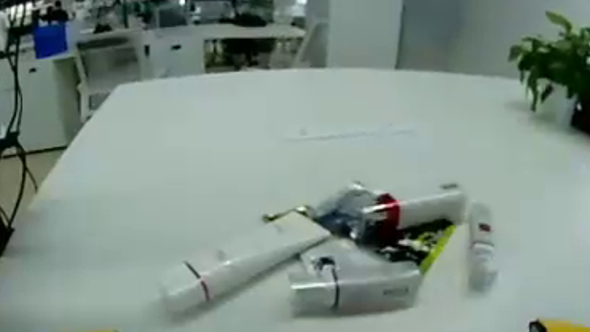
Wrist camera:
Operator: Is the white tube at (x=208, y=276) too big across to fit between gripper fingers set to 10 centimetres? Answer yes or no.
Robot: No.
Operator: To end up at the potted green plant, should the white tube be nudged left or right?
Robot: right
Operator: The potted green plant is fixed in place. Closer to the camera or farther from it: which way does the white tube have to go to reach it?
Robot: farther
Operator: If the robot picked up the potted green plant and carried it over to the white tube, would it move up or down in the image?
Robot: down
